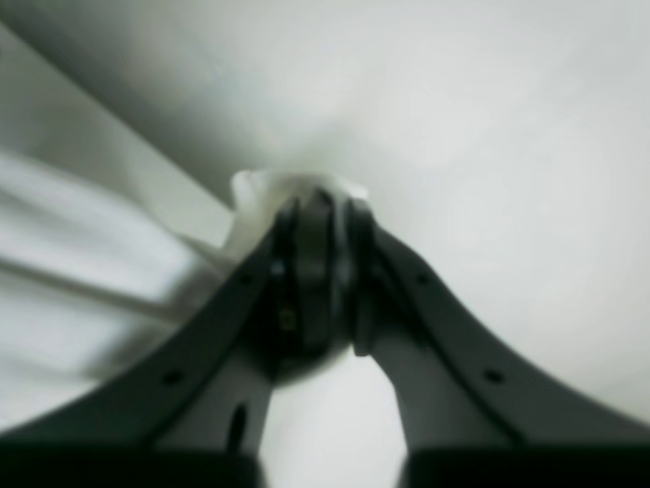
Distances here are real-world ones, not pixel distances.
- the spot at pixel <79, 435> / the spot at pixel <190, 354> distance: 2 centimeters
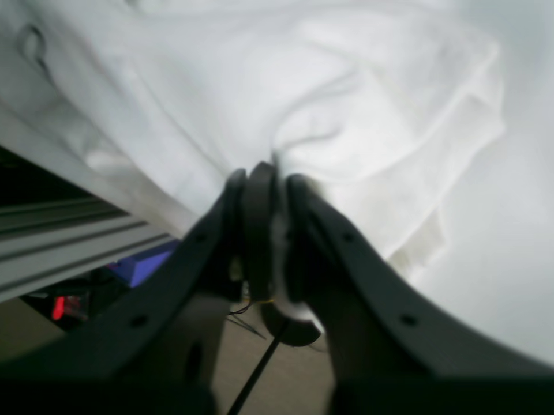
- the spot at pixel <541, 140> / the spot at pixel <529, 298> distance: 8 centimeters
